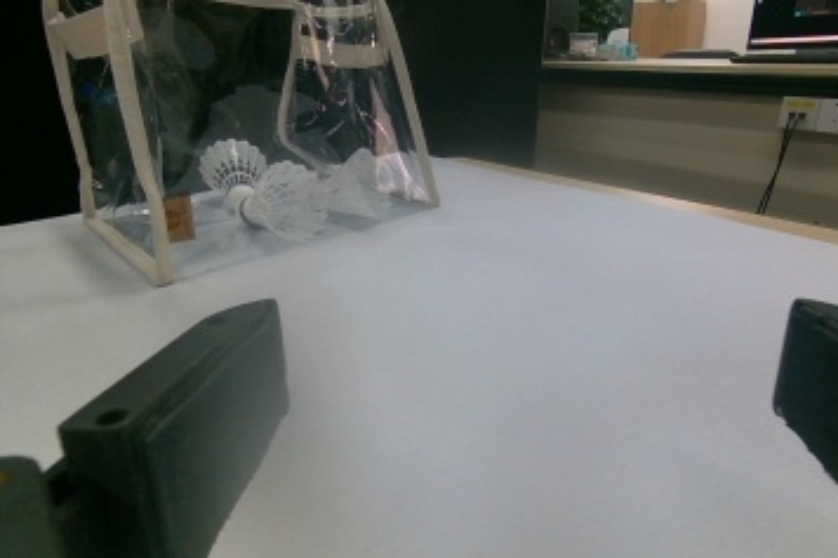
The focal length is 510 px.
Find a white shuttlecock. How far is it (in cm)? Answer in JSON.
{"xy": [274, 206], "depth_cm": 40.3}
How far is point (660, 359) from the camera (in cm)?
25.6
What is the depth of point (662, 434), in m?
0.21
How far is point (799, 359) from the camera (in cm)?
8.1
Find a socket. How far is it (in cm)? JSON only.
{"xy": [801, 107], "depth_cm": 118.4}
